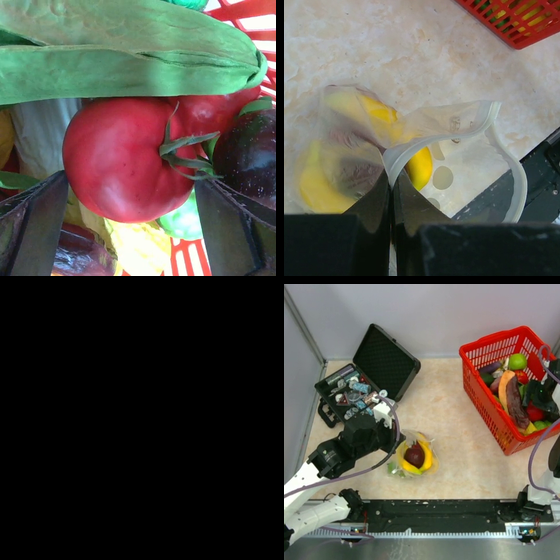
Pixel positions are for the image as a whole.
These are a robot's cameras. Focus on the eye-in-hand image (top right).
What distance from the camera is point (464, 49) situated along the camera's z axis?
0.47m

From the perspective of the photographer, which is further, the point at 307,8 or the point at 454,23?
the point at 454,23

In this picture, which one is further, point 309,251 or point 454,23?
point 454,23

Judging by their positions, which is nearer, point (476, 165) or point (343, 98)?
point (343, 98)

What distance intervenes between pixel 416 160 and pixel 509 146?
236 millimetres

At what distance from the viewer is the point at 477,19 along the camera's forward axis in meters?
0.48

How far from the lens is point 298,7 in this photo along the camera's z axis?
1.220ft

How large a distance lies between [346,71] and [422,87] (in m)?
0.12

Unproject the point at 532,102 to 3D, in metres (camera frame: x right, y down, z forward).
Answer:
(0.205, -0.066, 0.506)

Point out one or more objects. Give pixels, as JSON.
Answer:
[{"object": "zip-top bag", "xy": [447, 121]}]

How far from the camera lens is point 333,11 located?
391 millimetres

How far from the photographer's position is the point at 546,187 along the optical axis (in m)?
0.48

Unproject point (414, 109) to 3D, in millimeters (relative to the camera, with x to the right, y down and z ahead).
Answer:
(-12, -46, 414)

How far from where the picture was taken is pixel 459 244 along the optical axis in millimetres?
33

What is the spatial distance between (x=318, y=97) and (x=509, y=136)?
12.95 inches

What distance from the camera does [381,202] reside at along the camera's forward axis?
0.09 meters

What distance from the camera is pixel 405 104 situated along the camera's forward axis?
0.41 meters

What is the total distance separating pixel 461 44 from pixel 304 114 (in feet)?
0.97
